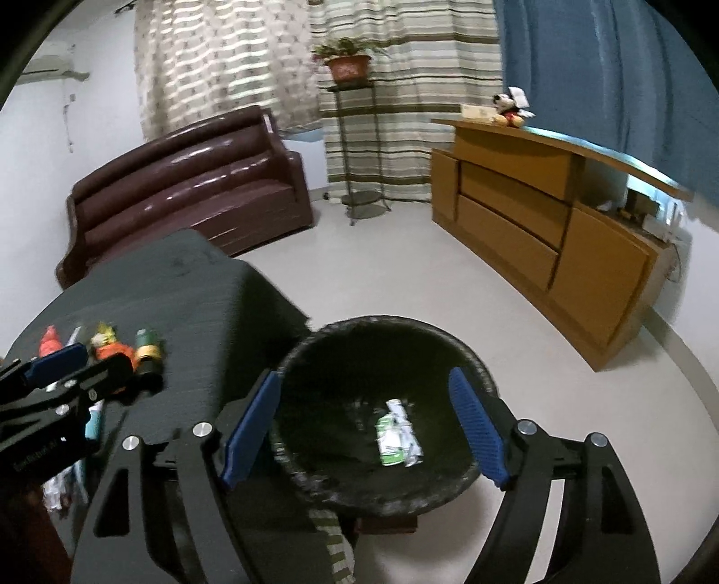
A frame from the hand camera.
Can you see the black-lined trash bin? (yes/no)

yes

how far between pixel (273, 108) and the crumpled green-white wrapper @ (398, 436)

2287 millimetres

